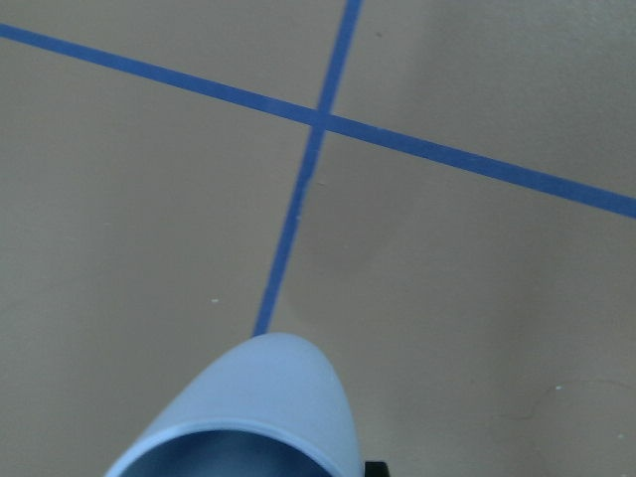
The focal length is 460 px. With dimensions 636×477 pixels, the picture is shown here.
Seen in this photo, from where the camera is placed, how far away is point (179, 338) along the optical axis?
13.06 inches

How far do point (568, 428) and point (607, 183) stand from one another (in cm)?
14.0

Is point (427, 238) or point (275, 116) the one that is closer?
point (427, 238)

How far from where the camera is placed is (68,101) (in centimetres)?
34.1

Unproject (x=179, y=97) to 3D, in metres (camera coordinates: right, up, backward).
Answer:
(-0.095, 0.095, -0.314)

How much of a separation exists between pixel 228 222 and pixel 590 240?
0.720 feet

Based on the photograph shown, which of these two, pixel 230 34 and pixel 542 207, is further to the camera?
pixel 230 34

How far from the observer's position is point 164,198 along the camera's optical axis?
325mm

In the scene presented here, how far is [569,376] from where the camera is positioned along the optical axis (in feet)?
0.85

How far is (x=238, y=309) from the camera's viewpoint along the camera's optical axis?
316 mm

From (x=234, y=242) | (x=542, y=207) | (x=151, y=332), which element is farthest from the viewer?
(x=151, y=332)

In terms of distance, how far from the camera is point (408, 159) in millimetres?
274

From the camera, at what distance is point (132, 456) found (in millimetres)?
135

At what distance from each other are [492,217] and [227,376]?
17.7 cm

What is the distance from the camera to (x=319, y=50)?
28.3 centimetres

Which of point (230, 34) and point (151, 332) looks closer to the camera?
point (230, 34)

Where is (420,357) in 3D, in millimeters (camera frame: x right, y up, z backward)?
(63, -74, -282)

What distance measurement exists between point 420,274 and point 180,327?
0.17 m

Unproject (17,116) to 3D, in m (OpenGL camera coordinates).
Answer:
(-0.235, 0.094, -0.356)

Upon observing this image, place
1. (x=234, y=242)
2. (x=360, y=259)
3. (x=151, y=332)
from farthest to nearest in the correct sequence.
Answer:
(x=151, y=332) > (x=234, y=242) > (x=360, y=259)

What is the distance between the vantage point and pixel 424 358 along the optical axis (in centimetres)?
28.2

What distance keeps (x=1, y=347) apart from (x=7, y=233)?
9.8cm

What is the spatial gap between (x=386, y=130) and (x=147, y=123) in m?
0.17
